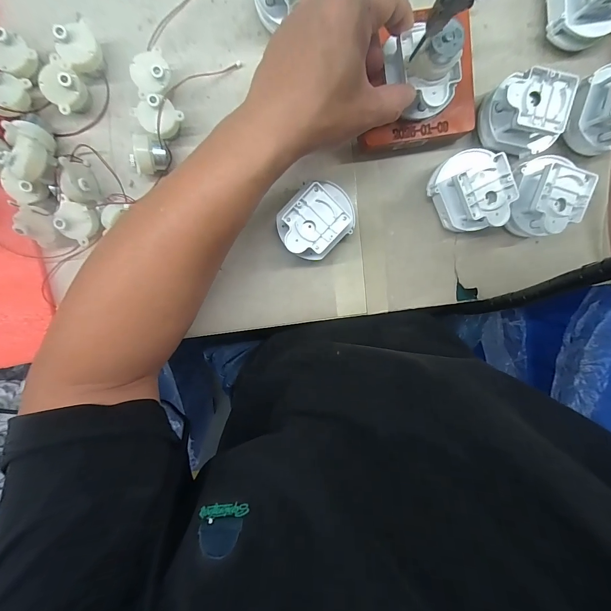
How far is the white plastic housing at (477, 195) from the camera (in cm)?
28.7
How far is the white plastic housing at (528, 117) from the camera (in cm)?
27.7
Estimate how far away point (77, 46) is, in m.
0.245
